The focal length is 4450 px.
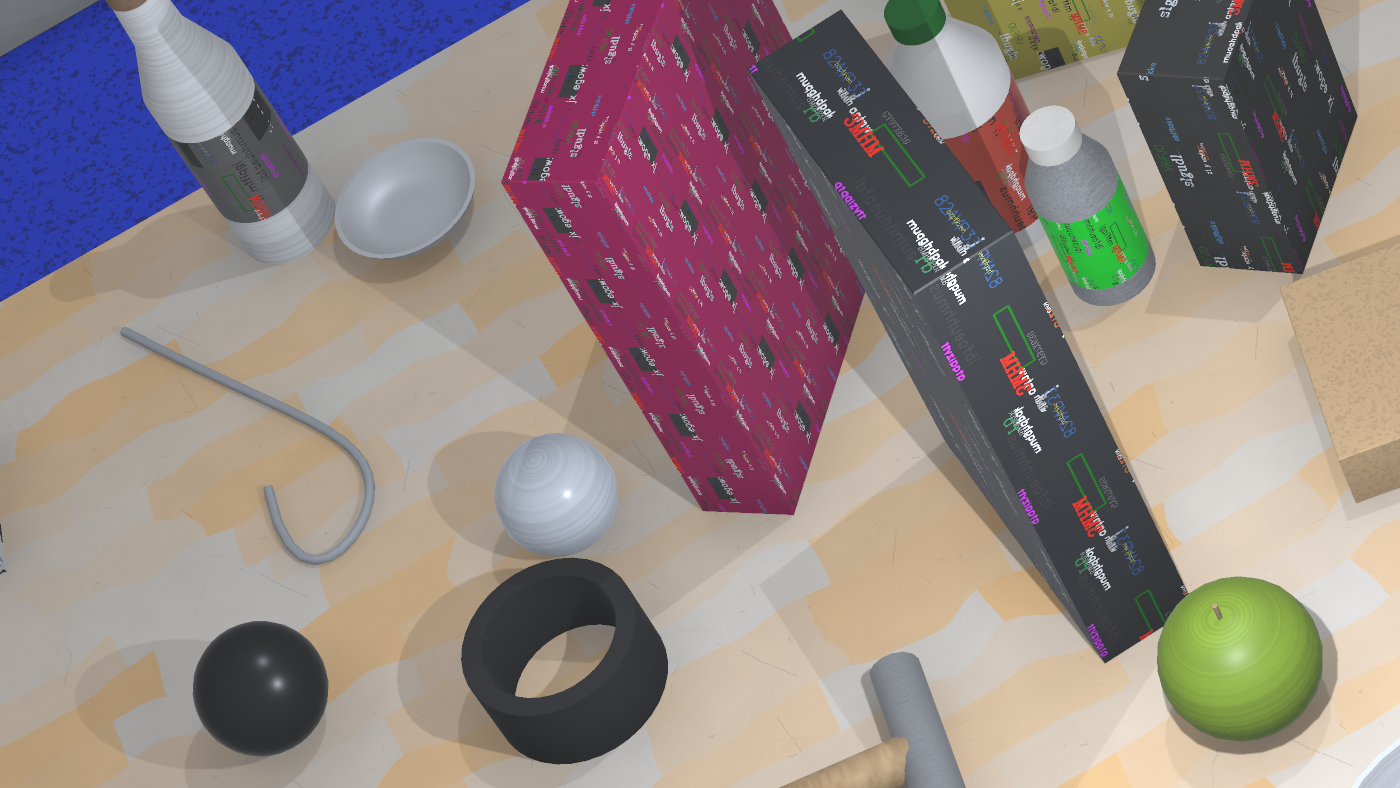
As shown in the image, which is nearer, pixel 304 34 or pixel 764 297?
pixel 764 297

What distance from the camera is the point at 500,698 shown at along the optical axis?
7.585 feet

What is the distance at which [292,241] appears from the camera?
2.62m

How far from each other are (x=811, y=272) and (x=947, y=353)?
0.34 metres

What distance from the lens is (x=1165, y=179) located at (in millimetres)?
2324

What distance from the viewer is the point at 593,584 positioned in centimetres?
234.0

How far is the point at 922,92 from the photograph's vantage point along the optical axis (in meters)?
2.34

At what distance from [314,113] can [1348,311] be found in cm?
147.3

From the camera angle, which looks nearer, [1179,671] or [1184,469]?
[1179,671]

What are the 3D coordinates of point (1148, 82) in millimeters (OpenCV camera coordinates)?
(227, -158, 2257)

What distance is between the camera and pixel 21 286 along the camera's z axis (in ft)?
11.78

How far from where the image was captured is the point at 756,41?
2.32m

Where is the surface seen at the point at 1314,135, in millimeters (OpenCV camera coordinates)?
(324, -136, 2350)

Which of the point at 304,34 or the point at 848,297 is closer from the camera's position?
the point at 848,297

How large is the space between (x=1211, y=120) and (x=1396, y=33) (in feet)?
0.69

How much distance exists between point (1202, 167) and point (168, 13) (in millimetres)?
598

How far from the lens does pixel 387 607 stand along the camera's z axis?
2441mm
